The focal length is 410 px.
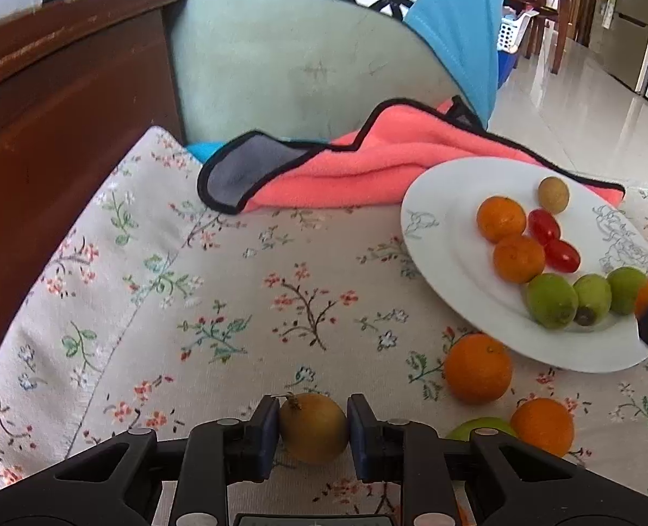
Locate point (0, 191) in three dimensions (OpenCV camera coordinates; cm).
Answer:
(-17.0, -4.4, 16.3)

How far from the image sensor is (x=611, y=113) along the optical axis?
163.6 centimetres

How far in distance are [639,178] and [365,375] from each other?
1.498m

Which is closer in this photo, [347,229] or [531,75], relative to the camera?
[347,229]

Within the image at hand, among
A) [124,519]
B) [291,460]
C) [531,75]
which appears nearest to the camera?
[124,519]

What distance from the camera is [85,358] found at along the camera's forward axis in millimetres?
188

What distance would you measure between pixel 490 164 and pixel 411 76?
11.2 centimetres

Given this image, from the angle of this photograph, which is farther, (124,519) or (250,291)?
(250,291)

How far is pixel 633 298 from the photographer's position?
194 millimetres

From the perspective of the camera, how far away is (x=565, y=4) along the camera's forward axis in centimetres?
169.3

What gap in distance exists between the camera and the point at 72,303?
193 millimetres

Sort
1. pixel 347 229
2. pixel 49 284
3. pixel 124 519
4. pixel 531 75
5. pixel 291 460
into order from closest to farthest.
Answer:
pixel 124 519, pixel 291 460, pixel 49 284, pixel 347 229, pixel 531 75

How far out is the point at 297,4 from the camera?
0.311 metres

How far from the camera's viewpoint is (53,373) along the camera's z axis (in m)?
0.168

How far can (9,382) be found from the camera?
14.5cm

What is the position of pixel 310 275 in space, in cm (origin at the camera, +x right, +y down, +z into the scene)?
(-0.8, 0.8, 23.9)

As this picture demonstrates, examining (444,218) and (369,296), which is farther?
(444,218)

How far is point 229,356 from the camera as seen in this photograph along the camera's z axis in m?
0.195

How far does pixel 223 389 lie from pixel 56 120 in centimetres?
19.1

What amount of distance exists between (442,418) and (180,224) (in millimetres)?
217

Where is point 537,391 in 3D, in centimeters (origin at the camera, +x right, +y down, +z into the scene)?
(10.9, 6.2, 17.7)

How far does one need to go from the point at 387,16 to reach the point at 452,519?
0.365 m

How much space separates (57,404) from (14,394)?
2.4 centimetres
